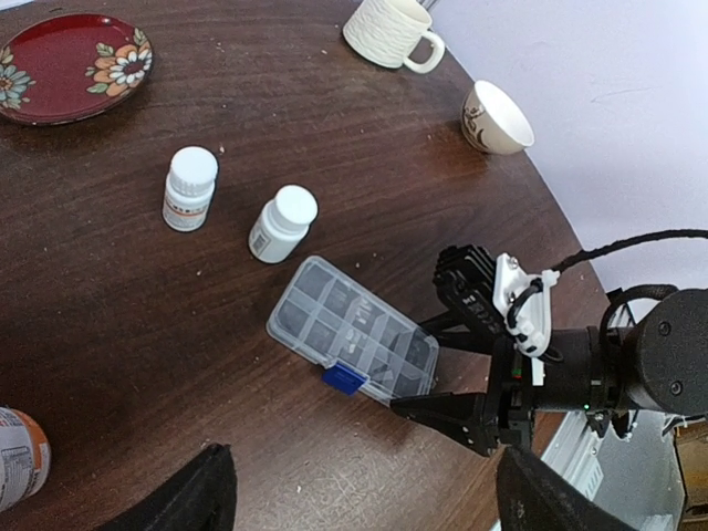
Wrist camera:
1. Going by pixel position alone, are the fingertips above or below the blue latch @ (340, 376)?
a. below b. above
a. below
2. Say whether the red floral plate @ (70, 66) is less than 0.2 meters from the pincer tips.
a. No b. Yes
a. No
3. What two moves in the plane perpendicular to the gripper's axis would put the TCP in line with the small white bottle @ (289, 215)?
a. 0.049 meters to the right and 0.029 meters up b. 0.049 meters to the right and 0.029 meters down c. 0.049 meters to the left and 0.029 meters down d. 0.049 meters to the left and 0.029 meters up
d. 0.049 meters to the left and 0.029 meters up
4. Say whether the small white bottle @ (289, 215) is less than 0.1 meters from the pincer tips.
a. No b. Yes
a. No
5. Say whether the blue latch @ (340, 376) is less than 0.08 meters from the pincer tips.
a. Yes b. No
b. No
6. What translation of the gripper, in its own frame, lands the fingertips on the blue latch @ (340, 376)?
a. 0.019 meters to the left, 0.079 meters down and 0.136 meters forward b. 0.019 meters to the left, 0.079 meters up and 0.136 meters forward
a. 0.019 meters to the left, 0.079 meters down and 0.136 meters forward
